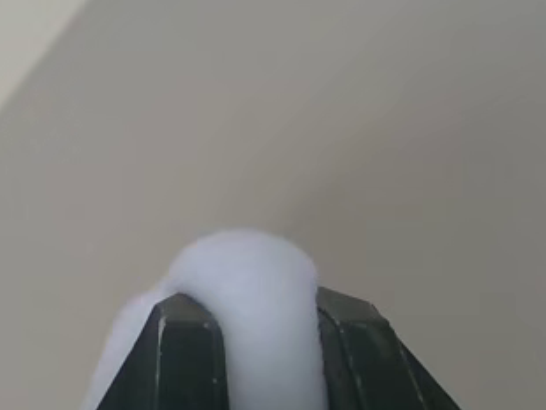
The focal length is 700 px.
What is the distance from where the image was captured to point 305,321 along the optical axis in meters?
0.080

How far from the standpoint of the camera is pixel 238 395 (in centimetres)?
7.2

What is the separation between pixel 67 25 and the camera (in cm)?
32.1

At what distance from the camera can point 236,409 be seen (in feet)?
0.233

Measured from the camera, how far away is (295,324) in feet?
0.257

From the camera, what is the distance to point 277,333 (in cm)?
7.7

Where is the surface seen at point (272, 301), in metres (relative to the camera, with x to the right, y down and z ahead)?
(0.000, 0.011, 0.080)

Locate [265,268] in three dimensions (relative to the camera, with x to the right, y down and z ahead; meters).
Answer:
(-0.001, 0.008, 0.084)

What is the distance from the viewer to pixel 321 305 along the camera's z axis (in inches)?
3.27

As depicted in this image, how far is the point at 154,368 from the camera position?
0.220 ft

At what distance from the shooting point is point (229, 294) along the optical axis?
81mm

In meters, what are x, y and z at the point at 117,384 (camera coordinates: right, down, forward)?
(-0.016, 0.019, 0.069)
